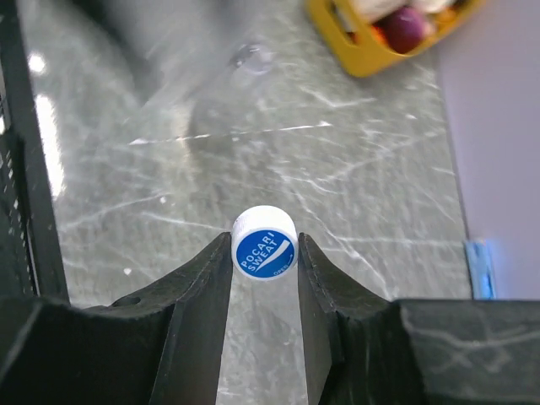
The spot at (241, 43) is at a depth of 53 cm.
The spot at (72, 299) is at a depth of 42 cm.
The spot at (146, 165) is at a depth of 46 cm.
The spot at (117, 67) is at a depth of 46 cm.
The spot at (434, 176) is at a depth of 65 cm.
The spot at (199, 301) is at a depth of 9 cm.
